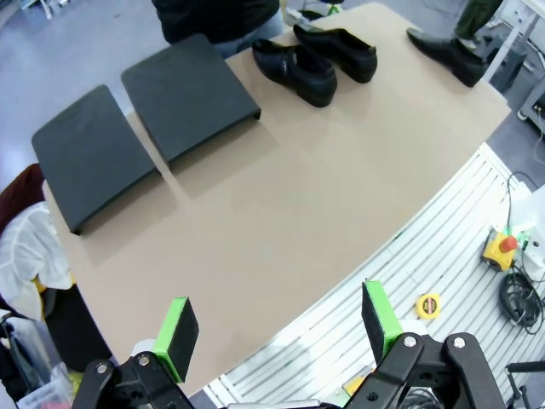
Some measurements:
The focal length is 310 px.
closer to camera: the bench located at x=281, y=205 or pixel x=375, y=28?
The bench located at x=281, y=205 is closer.
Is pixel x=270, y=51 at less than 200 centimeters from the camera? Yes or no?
yes
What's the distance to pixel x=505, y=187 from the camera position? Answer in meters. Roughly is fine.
It's about 0.77 meters away.
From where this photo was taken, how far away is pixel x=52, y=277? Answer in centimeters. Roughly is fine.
96 centimeters.
